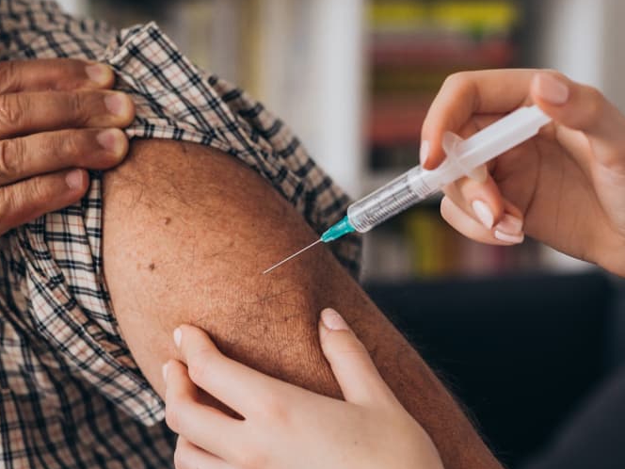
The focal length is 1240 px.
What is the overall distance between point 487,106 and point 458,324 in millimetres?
1214

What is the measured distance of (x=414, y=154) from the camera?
2.96m

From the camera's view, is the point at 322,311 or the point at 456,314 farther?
the point at 456,314

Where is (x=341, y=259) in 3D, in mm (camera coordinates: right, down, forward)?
(29, 25, 1230)

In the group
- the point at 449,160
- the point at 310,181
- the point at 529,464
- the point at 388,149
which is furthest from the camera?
the point at 388,149

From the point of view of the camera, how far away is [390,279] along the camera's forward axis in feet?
7.70

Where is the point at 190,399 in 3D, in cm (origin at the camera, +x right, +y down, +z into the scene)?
(-9, 12, 93)

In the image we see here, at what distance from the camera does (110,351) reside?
110 centimetres

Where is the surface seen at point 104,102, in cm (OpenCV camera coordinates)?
(-18, -11, 109)

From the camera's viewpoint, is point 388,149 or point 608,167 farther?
point 388,149

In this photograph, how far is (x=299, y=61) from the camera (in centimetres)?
281

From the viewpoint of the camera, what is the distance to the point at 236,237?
103 cm

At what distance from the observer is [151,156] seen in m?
1.08

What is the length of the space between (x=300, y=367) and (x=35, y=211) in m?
0.27

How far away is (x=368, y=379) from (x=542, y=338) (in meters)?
1.45

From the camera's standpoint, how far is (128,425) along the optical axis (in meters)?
1.26

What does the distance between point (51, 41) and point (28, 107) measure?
178 millimetres

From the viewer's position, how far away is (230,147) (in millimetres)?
1091

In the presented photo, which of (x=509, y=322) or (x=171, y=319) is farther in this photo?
(x=509, y=322)

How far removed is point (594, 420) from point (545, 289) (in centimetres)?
46

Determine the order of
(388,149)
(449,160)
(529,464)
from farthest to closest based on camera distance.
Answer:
(388,149), (529,464), (449,160)

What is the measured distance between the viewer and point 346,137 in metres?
2.76

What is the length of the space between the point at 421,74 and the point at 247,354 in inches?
79.4
